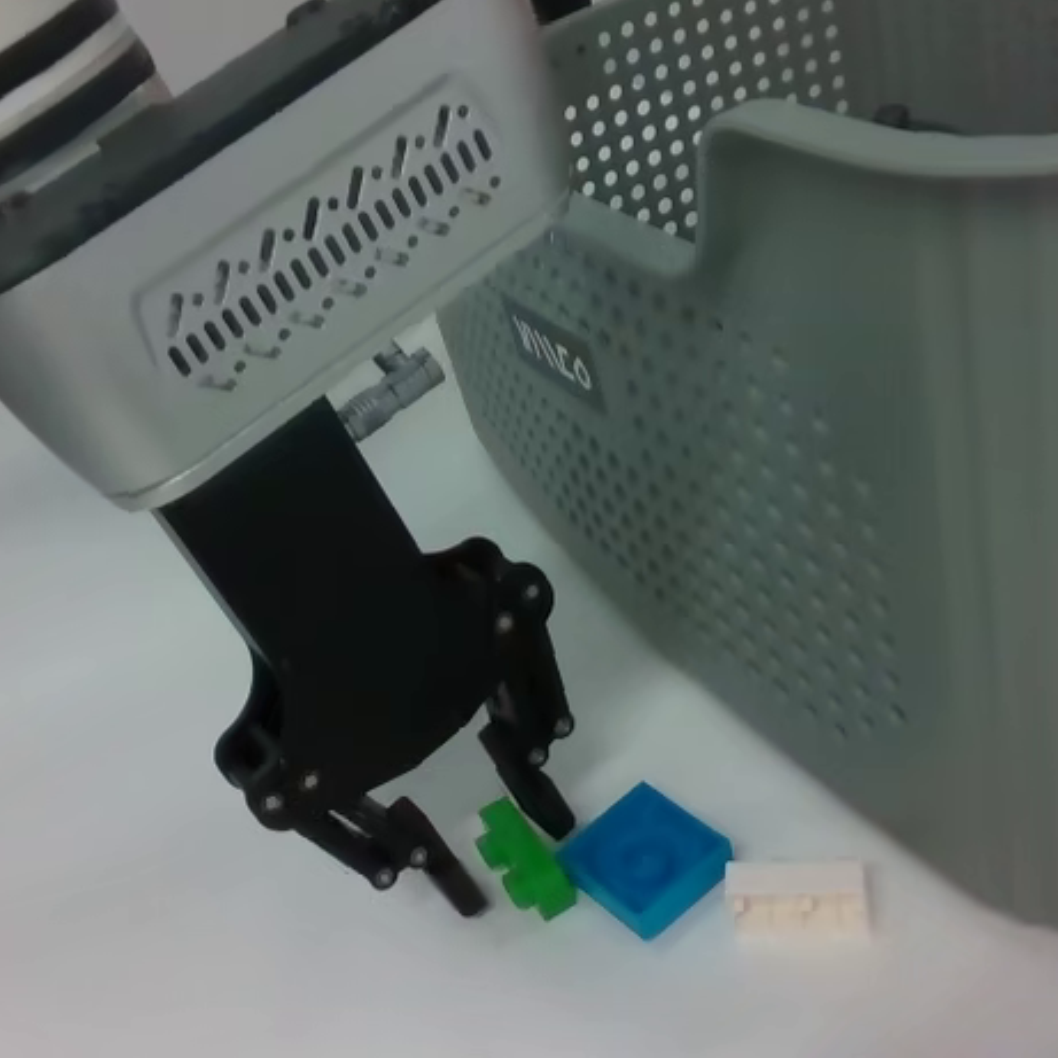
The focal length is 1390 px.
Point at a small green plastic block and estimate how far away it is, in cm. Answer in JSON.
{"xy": [526, 854], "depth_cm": 35.4}
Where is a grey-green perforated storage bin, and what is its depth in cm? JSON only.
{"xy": [836, 416], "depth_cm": 25.7}
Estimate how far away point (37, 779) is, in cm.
45.6
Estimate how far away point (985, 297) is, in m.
0.210
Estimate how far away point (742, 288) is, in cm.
26.1
